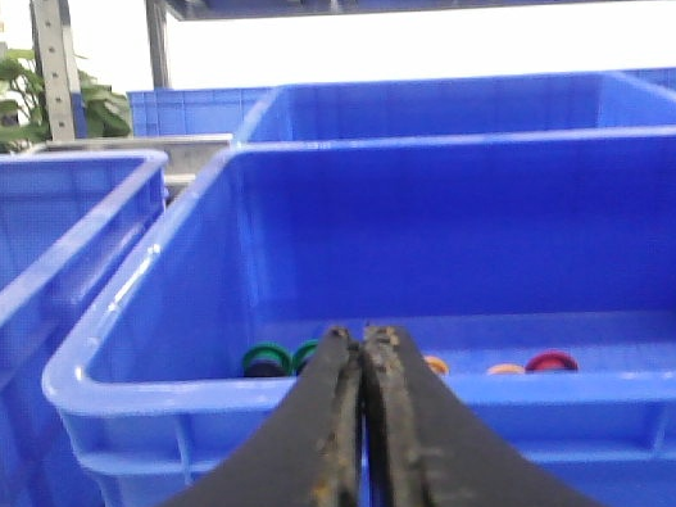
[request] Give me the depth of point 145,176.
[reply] Approximately 44.9cm.
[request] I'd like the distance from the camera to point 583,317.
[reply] Somewhere near 54.1cm.
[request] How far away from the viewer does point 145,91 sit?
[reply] 150.7cm, roughly.
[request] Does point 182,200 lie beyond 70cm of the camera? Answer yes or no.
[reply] no
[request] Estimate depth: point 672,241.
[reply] Roughly 51.3cm from the viewpoint.
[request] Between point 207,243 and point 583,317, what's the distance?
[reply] Around 32.9cm, point to point.
